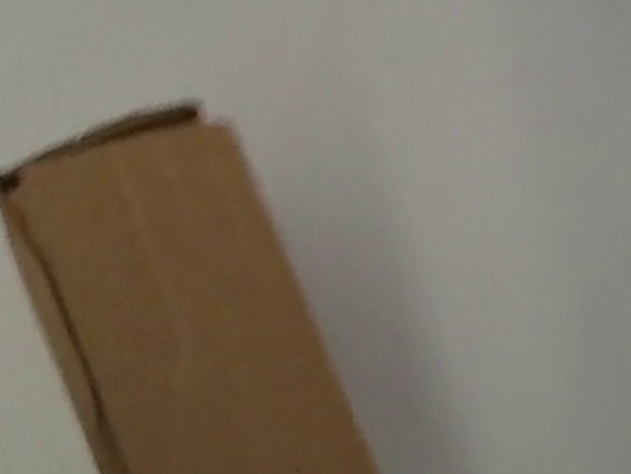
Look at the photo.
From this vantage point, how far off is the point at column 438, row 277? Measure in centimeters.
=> Maybe 27 cm.
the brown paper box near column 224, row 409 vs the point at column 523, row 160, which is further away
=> The point at column 523, row 160 is farther.
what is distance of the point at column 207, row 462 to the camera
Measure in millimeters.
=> About 137 mm.
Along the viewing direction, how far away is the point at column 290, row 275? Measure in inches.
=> Close to 6 in.
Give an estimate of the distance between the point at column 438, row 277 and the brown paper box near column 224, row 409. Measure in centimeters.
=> Around 14 cm.
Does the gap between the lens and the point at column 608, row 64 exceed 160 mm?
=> Yes
